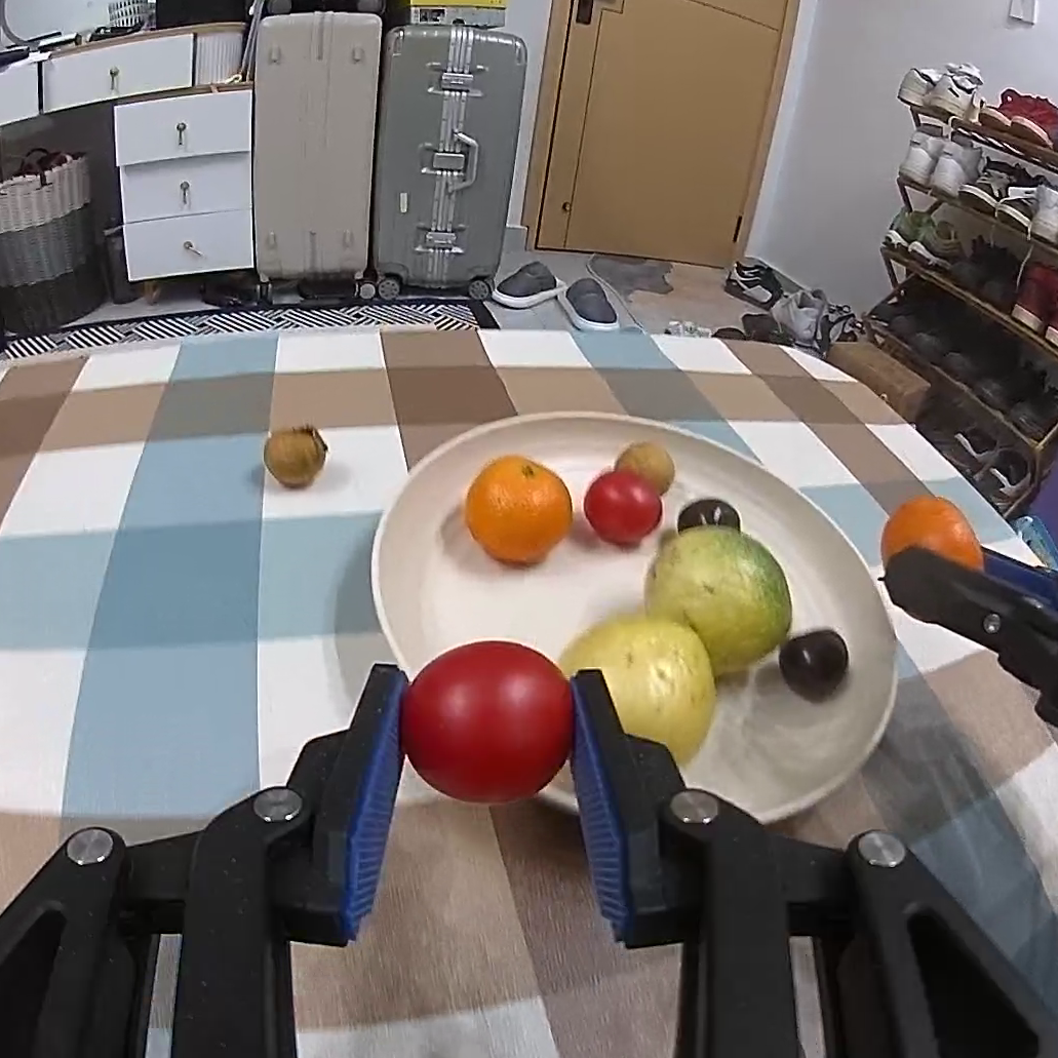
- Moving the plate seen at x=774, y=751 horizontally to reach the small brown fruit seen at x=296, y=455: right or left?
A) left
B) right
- A)
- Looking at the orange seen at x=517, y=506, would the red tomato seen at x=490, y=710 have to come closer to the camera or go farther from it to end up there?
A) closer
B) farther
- B)
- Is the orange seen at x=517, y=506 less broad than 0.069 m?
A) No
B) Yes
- B)
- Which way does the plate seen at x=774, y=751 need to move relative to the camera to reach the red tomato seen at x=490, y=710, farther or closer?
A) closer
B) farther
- A)
